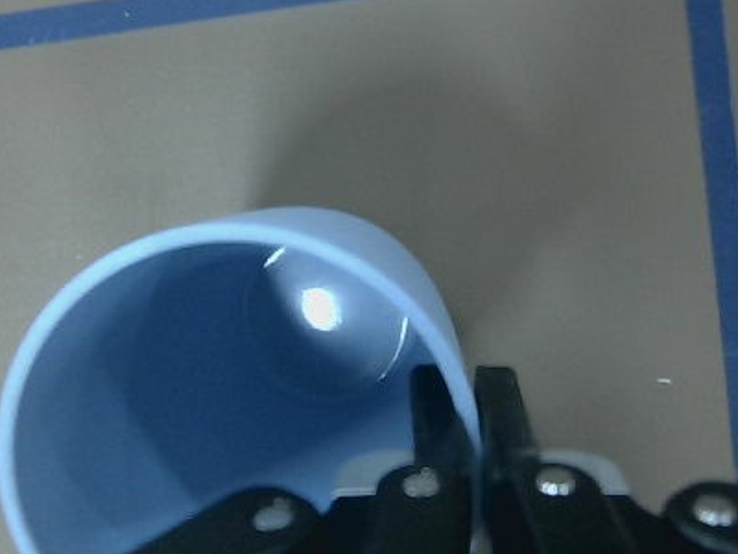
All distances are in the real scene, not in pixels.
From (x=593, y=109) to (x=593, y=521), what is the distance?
0.478 ft

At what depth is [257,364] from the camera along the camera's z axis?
242 mm

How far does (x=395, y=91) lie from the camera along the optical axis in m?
0.230

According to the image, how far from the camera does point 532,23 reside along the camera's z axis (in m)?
0.223

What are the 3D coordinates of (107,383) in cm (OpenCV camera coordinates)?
(-5.2, 2.1, 17.8)

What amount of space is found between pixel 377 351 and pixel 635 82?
0.332 ft

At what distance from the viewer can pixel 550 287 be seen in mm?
237

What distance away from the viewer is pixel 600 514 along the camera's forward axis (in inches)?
4.21

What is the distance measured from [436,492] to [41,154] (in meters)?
0.172

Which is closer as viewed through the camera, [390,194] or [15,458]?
[15,458]

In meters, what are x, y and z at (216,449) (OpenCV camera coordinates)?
(-0.036, 0.040, 0.209)

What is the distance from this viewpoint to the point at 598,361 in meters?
0.241

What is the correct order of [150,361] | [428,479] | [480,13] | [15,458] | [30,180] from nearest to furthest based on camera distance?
[428,479] < [15,458] < [150,361] < [480,13] < [30,180]

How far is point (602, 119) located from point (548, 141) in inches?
0.60

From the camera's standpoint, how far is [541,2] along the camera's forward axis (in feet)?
0.727

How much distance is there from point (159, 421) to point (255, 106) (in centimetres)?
8.9

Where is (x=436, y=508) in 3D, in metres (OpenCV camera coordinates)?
(0.009, 0.029, 0.112)

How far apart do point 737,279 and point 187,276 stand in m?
0.146

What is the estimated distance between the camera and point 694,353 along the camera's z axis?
238mm

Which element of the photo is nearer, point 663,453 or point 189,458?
point 189,458

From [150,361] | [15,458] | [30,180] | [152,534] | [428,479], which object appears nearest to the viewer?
[428,479]

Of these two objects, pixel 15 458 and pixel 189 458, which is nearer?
pixel 15 458

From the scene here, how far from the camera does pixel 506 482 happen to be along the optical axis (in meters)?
0.121
